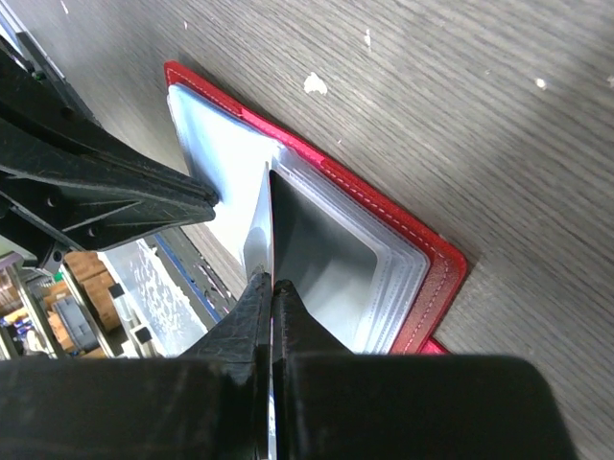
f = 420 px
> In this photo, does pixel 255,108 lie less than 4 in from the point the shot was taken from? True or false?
false
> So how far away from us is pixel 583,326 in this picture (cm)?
About 9.9 cm from the camera.
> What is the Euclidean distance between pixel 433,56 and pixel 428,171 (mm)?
That's roughly 29 mm.
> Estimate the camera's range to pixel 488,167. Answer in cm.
Close to 10.0 cm.
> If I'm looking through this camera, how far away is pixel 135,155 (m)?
0.197 m or so.
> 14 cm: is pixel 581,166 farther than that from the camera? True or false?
false
